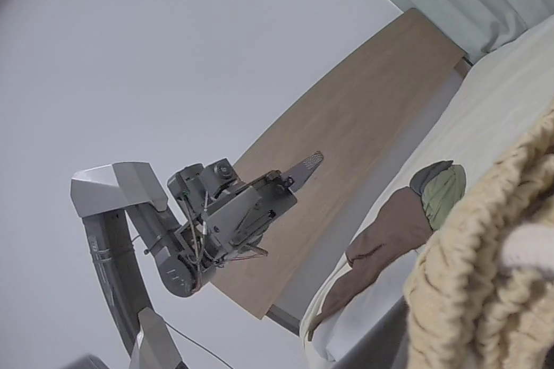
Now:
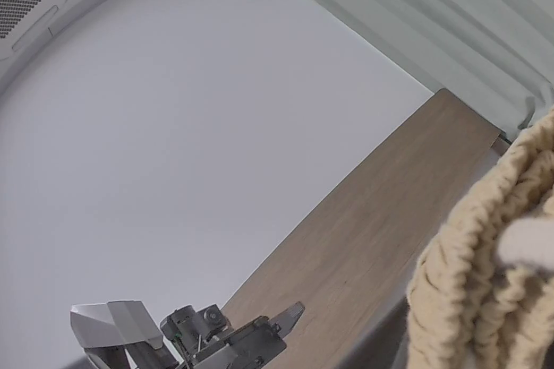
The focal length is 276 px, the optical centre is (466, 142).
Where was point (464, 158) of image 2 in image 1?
[429, 73]
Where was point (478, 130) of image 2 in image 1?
[443, 49]
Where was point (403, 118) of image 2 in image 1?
[373, 32]
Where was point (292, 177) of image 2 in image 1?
[265, 81]
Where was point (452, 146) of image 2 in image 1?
[418, 61]
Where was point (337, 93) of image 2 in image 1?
[310, 4]
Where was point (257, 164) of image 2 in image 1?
[231, 70]
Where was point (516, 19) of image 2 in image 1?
out of view
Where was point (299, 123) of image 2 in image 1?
[272, 31]
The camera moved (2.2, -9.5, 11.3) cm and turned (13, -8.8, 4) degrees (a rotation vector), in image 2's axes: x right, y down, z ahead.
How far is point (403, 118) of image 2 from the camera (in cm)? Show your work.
In image 1: (373, 32)
Lens distortion: too large to triangulate
Depth ≈ 132.7 cm
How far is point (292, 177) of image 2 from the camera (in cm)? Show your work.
In image 1: (265, 81)
Lens distortion: too large to triangulate
Depth ≈ 97.0 cm
